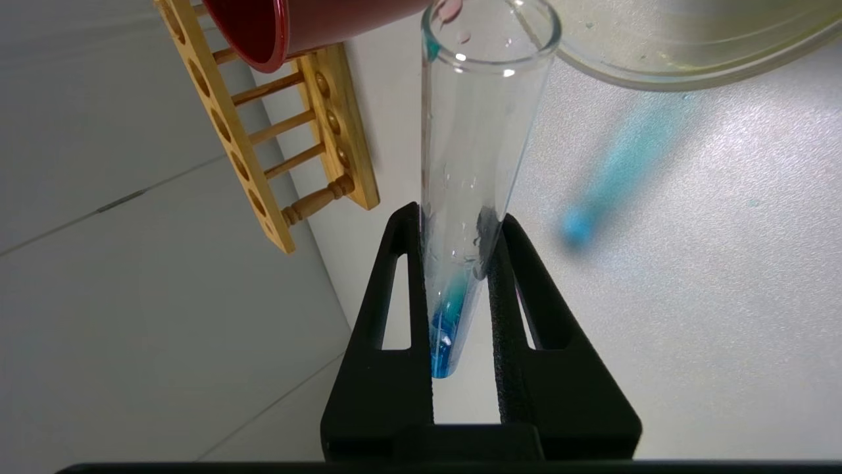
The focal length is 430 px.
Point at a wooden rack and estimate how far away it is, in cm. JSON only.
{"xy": [320, 76], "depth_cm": 30.0}
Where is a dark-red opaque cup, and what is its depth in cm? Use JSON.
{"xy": [297, 35], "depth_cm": 12.0}
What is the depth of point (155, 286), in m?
0.509
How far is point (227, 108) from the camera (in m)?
0.245
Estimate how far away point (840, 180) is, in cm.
11.0
